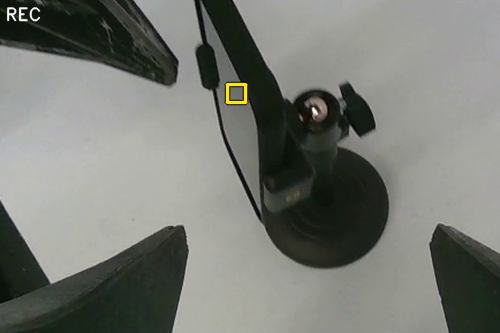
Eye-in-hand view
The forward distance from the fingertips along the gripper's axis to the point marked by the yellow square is 3 inches.
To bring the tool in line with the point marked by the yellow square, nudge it left.
